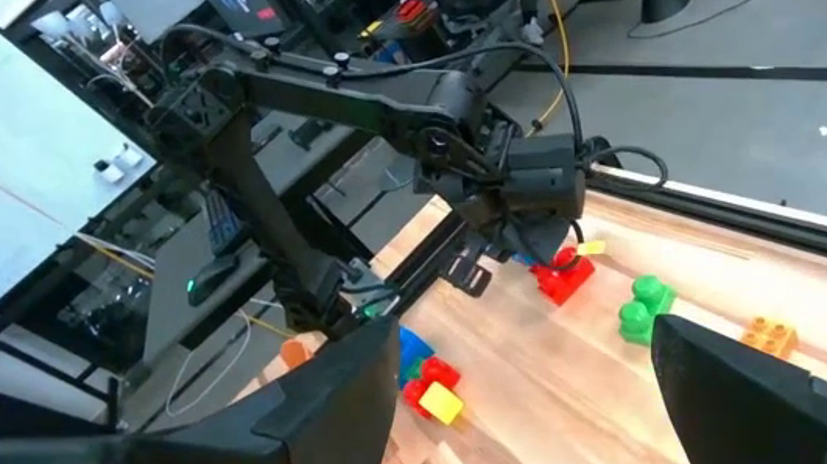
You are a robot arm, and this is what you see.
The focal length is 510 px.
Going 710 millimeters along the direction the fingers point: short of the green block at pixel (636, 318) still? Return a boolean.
false

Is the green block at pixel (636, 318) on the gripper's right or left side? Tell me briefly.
The green block at pixel (636, 318)? right.

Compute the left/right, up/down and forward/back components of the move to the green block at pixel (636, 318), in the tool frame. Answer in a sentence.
You'd move 132 millimeters to the right, 175 millimeters down and 330 millimeters forward.

